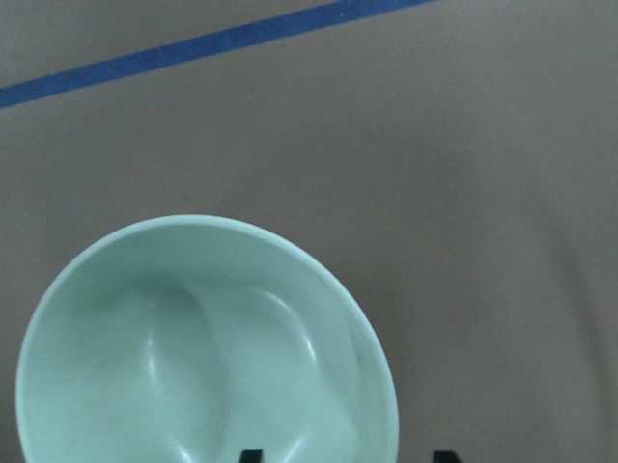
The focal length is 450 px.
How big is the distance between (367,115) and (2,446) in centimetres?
24.7

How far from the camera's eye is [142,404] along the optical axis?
0.639 feet

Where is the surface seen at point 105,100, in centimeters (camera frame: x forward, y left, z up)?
(21.3, 9.8, 6.2)

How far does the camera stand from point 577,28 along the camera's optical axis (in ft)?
0.584

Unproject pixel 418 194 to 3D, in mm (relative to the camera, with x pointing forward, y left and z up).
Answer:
(191, -46, 15)

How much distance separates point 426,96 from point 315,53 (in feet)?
0.170

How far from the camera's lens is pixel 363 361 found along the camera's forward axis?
0.531ft

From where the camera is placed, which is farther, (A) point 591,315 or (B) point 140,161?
(B) point 140,161

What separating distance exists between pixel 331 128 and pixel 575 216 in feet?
0.349

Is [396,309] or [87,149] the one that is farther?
[87,149]

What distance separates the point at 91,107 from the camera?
214mm

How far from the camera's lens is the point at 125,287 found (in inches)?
7.14

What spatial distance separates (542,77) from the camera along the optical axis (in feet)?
0.594

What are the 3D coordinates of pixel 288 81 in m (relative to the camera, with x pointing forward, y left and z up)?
(0.198, 0.010, 0.066)

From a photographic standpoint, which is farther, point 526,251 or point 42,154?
point 42,154

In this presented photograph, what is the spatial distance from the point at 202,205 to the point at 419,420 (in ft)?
0.445

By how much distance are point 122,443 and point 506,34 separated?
0.762ft

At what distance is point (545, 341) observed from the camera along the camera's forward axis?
184 millimetres

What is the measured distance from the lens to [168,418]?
0.197m

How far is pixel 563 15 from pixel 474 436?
0.178 meters

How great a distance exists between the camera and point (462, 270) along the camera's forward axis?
0.189 m
